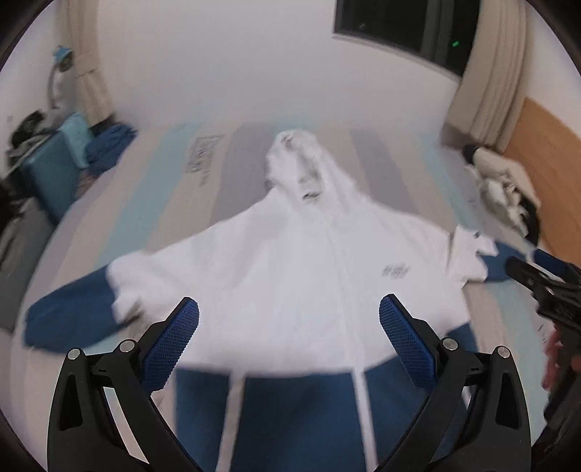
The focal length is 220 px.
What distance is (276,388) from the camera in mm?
268

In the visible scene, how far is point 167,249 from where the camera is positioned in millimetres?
425

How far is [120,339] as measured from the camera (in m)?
0.288

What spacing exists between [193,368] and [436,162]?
1.056 metres

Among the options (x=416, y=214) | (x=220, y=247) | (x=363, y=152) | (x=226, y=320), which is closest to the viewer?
(x=226, y=320)

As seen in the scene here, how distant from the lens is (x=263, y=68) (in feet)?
2.172

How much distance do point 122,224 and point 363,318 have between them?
0.592 m

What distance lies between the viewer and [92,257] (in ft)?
1.304

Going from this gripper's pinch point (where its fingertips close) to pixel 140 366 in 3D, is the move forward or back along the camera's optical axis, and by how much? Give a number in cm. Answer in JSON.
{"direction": "back", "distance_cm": 7.4}

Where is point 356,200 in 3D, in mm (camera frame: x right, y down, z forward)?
(175, -92, 547)

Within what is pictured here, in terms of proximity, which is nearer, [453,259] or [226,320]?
[226,320]

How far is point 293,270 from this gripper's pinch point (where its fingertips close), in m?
0.285

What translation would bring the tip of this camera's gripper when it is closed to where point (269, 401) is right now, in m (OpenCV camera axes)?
(-0.022, 0.193, 0.122)

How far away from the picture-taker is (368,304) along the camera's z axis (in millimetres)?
373

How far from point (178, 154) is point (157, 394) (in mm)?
692

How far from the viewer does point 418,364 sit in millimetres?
66

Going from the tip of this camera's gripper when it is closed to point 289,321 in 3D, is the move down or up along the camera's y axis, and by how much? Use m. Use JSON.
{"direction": "down", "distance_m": 0.101}

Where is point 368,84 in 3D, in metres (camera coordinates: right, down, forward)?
(0.327, -0.608, 0.708)

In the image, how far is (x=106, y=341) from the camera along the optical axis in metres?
0.278

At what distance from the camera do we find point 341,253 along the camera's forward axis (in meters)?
0.449

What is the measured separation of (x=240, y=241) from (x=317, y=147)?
403 mm

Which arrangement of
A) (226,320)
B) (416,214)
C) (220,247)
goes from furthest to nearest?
(416,214) → (220,247) → (226,320)

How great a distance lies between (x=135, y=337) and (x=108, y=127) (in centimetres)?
92.4

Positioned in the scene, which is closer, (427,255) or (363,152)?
(427,255)

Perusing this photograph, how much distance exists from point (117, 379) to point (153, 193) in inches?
24.62

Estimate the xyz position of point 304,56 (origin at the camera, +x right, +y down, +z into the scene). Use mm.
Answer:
(67, -658, 631)
